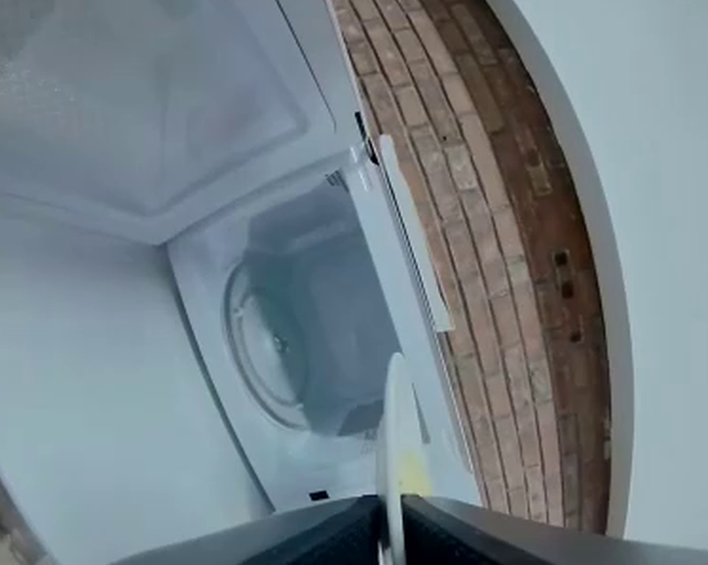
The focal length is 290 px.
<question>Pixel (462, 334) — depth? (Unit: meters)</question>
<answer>Around 0.624 meters.</answer>
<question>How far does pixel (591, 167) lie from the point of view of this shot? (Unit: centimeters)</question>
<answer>Around 47.4 centimeters.</answer>
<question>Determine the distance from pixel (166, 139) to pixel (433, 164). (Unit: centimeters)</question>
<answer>Around 58.7 centimeters.</answer>
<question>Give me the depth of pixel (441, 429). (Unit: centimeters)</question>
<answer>Around 23.8 centimeters.</answer>
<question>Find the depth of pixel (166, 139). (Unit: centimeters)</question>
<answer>Around 17.9 centimeters.</answer>
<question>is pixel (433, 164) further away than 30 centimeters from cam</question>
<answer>Yes.</answer>
